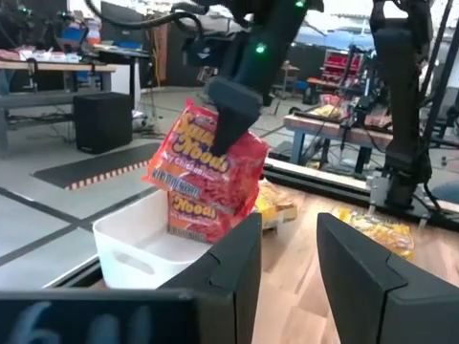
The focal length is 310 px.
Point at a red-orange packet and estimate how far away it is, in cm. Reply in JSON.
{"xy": [215, 180], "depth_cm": 40.8}
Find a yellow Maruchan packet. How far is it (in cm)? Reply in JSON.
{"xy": [391, 234], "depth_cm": 54.1}
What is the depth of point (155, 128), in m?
4.477
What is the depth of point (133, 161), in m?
3.261
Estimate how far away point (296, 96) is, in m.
5.675
